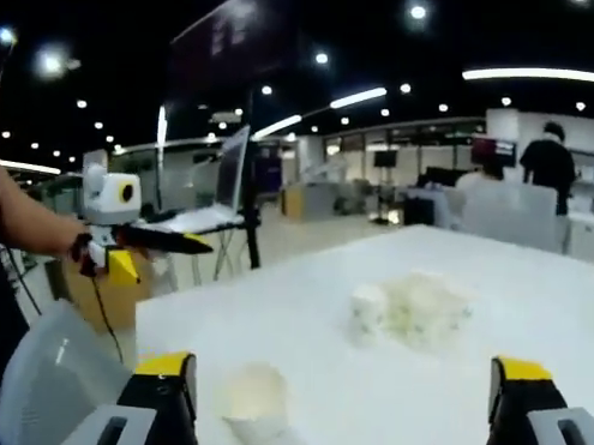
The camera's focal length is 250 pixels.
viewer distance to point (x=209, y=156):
637.2 centimeters
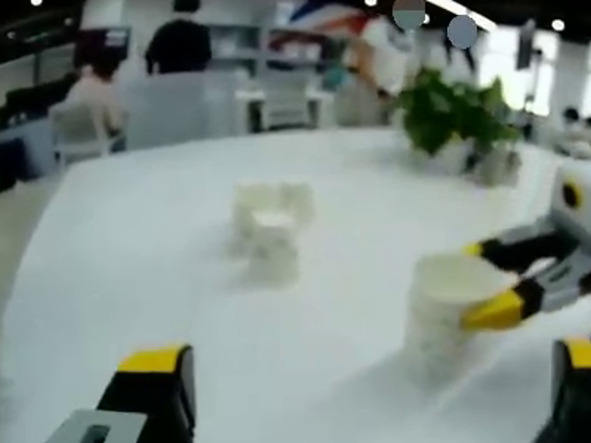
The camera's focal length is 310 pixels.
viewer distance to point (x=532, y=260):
23.3 centimeters
